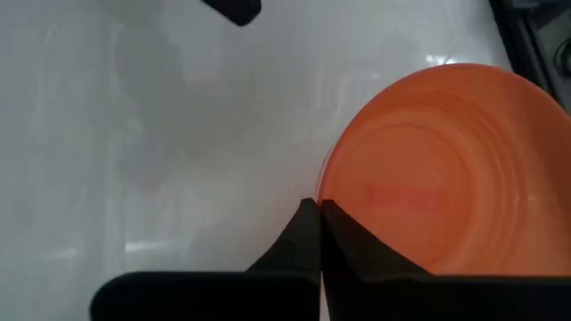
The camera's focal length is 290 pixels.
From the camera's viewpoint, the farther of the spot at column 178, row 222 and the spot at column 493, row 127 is the spot at column 178, row 222.
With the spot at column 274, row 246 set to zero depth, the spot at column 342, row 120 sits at 14.5 centimeters.
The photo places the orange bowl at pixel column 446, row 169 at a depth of 12.8 centimeters.
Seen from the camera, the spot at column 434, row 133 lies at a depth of 12.8 centimeters.
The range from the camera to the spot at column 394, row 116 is 12.8 centimeters.
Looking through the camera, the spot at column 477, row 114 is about 12.2 centimeters away.
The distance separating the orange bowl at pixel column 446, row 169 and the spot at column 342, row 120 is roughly 9.7 centimeters.
